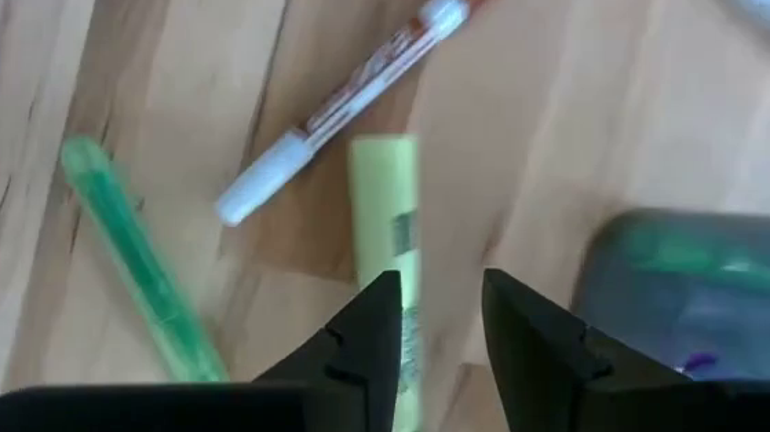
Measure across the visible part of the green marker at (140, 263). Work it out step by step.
True span ≈ 1.0 cm
Edge pixels: (121, 273), (157, 255)
Span in pixels = √((157 − 121)² + (273 − 255)²) = 40 px
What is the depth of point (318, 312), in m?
0.140
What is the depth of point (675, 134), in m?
0.168
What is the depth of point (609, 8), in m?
0.152
